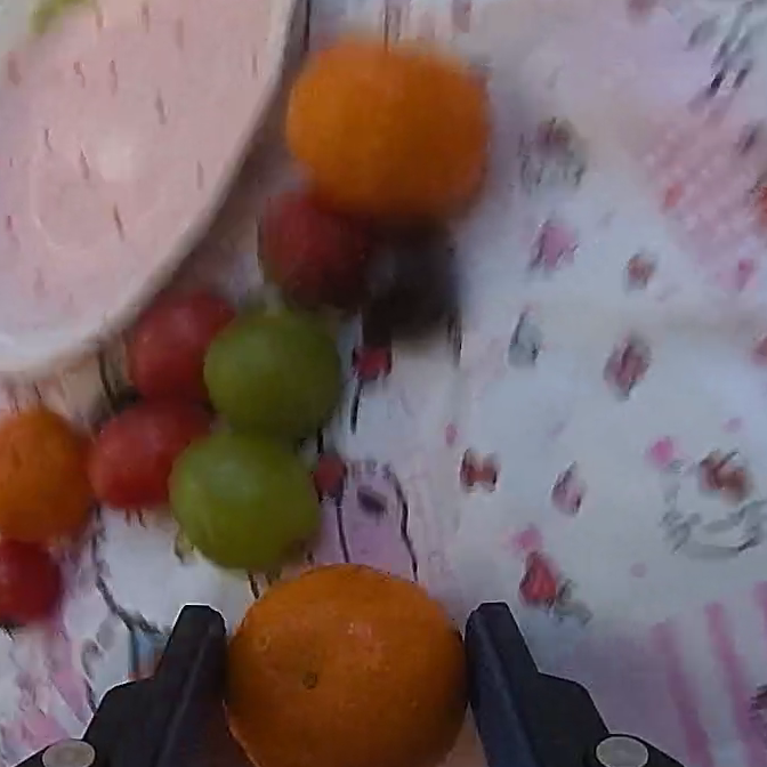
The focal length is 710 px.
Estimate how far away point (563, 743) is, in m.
0.078
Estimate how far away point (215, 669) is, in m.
0.105
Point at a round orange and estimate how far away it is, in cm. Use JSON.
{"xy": [345, 667], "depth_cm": 10.0}
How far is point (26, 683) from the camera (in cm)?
20.1
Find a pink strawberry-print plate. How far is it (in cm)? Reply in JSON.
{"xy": [122, 90], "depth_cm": 23.2}
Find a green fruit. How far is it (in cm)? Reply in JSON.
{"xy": [243, 497], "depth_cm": 14.7}
